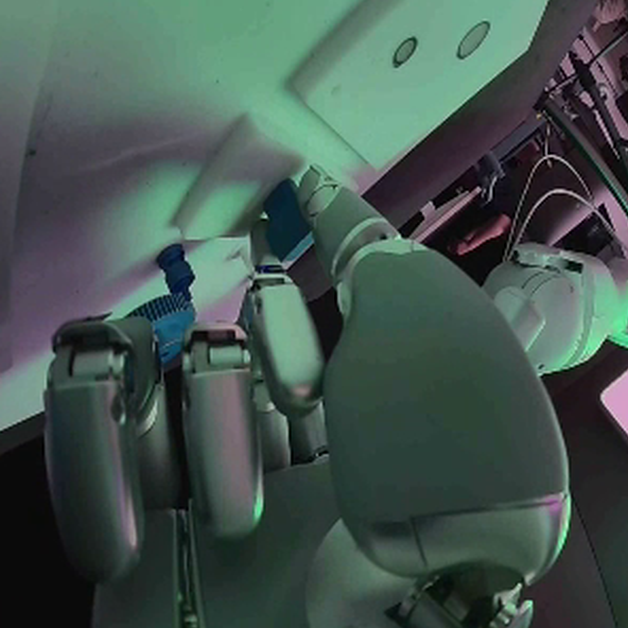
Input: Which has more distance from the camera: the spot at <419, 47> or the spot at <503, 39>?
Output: the spot at <503, 39>
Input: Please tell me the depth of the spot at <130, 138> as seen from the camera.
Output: 0.065 m
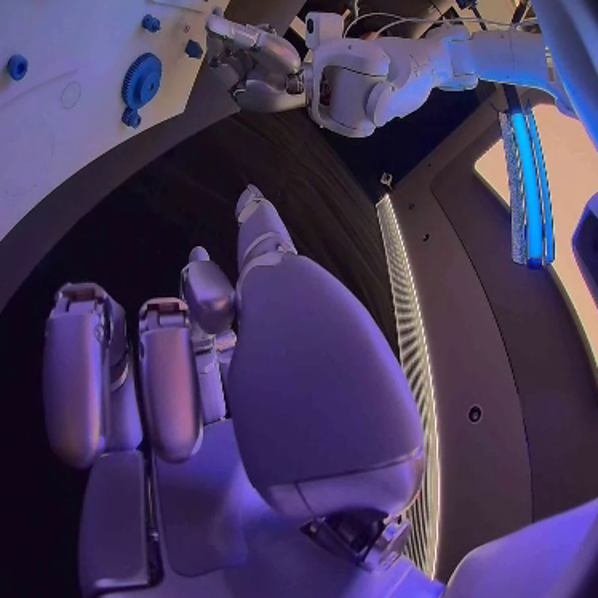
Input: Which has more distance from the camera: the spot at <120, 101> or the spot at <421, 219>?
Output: the spot at <421, 219>
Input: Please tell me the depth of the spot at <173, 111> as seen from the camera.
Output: 0.284 m
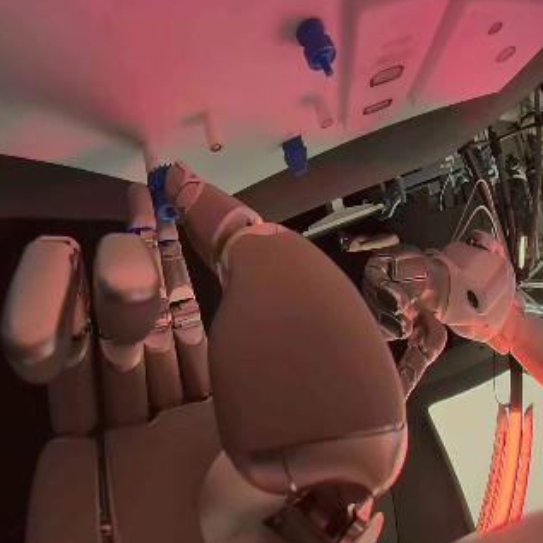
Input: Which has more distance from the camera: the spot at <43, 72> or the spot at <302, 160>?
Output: the spot at <302, 160>
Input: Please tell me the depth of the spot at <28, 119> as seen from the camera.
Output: 0.054 m
